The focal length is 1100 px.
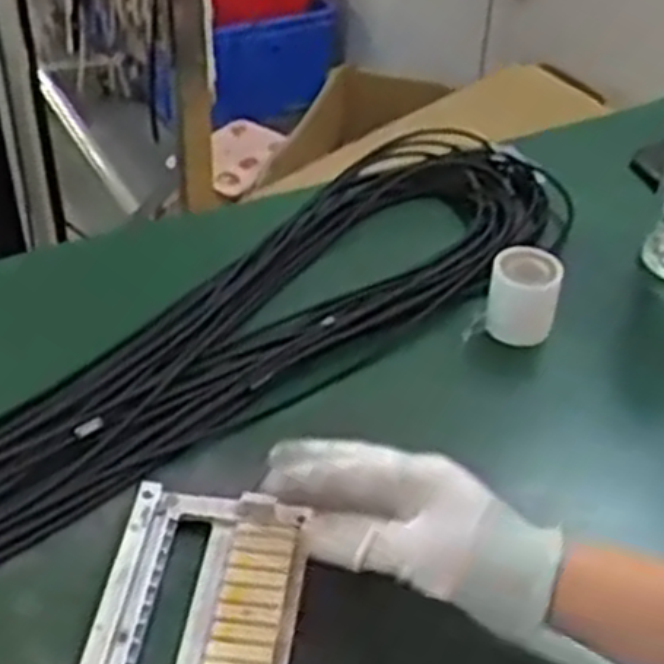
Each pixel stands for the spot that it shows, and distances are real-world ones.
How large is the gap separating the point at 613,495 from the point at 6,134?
2.226 feet

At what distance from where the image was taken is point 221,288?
0.782 meters

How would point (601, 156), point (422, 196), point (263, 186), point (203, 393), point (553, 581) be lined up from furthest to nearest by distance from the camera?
point (263, 186) > point (601, 156) > point (422, 196) > point (203, 393) > point (553, 581)

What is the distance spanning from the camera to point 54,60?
6.182ft

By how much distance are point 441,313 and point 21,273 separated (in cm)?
29.0

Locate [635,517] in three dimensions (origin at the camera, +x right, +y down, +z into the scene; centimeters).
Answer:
(20.3, 12.4, 72.0)

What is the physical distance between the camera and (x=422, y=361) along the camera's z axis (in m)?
0.743

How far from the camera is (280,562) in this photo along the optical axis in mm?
594

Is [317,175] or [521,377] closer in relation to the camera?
[521,377]

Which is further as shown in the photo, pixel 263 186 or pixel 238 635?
pixel 263 186

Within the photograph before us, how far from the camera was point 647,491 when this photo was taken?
719 millimetres

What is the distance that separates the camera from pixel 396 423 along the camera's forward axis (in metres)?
0.725

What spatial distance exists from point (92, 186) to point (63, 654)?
146.9 cm

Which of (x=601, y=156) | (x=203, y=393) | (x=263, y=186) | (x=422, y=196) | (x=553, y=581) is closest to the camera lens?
(x=553, y=581)

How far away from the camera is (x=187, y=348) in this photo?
72.6 cm

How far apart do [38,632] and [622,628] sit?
295 mm

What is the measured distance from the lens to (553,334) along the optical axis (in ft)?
2.487

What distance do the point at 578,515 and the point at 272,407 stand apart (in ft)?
0.718

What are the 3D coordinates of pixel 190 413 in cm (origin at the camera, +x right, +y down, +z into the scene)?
(-8.8, 5.1, 68.7)

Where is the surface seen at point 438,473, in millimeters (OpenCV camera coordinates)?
(53, 70, 540)

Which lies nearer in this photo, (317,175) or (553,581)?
(553,581)

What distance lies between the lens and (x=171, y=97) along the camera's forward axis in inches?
54.00

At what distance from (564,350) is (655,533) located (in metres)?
0.138
